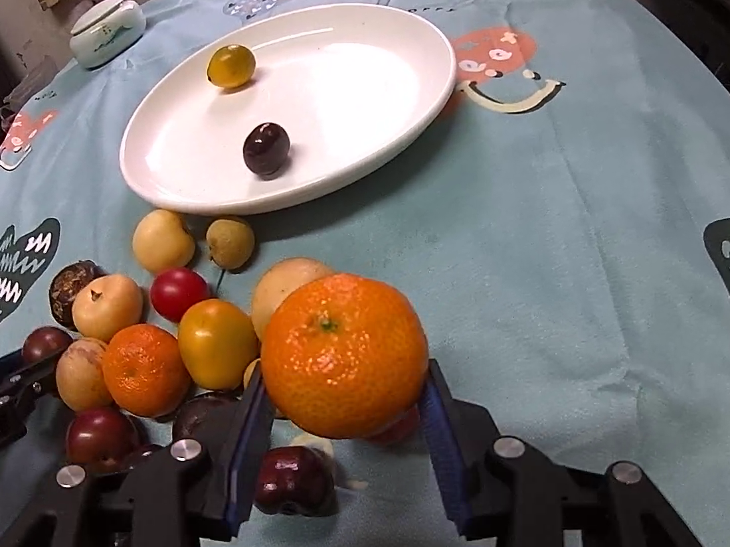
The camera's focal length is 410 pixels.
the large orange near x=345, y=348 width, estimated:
0.045 m
